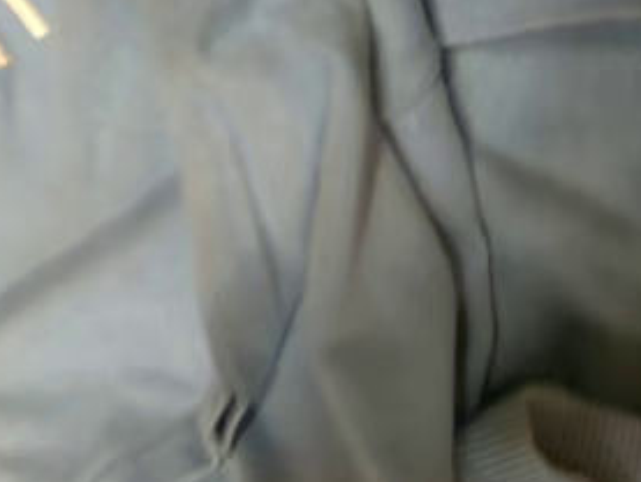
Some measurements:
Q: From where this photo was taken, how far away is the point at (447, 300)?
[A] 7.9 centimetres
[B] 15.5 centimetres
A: B
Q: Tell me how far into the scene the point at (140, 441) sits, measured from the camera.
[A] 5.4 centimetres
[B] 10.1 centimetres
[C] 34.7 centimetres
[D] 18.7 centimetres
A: D
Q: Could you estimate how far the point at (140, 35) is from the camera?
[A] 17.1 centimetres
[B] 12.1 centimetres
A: A
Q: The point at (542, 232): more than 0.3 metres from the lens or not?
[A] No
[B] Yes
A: A
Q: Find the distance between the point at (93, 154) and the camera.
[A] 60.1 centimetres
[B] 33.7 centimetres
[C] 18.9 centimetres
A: C
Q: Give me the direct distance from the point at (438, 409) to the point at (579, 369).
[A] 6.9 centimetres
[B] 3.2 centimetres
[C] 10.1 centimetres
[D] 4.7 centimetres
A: B
